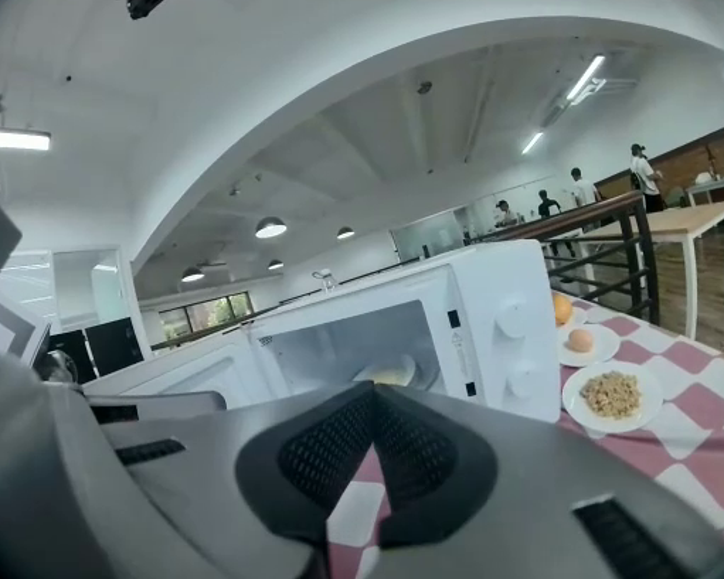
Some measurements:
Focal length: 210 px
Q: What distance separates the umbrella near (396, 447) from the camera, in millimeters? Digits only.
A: not in the image
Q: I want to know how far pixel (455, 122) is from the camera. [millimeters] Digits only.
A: 2647
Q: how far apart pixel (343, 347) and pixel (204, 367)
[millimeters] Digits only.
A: 365
